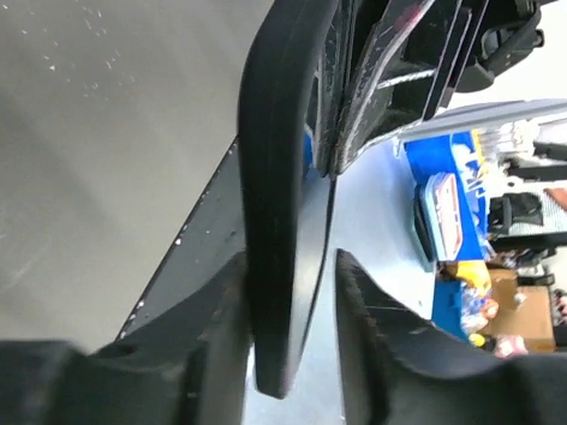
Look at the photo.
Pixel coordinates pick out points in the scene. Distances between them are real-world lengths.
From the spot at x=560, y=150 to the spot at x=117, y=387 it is 58.2 in.
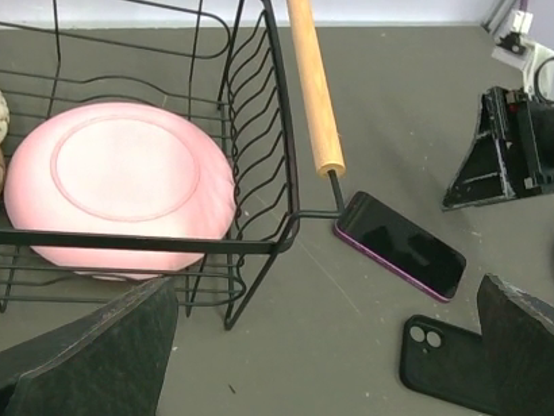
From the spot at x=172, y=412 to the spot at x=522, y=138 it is 14.8 in.
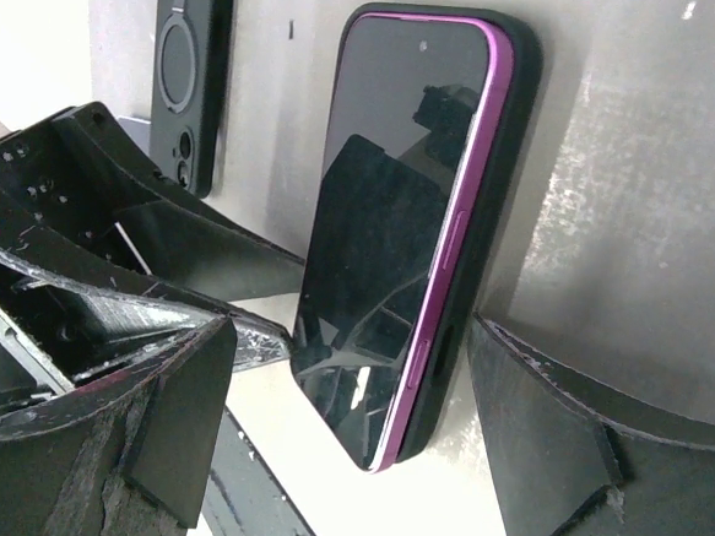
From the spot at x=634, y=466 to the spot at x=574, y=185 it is 3.1 in.
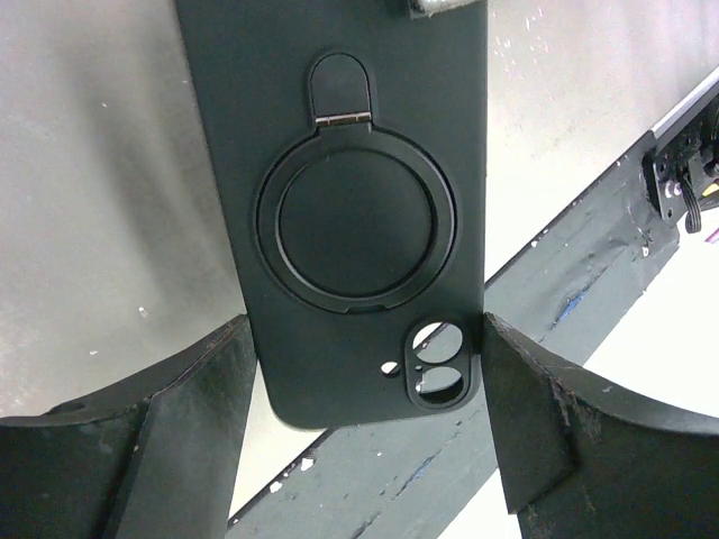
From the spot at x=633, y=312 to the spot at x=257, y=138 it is 13.8 in.
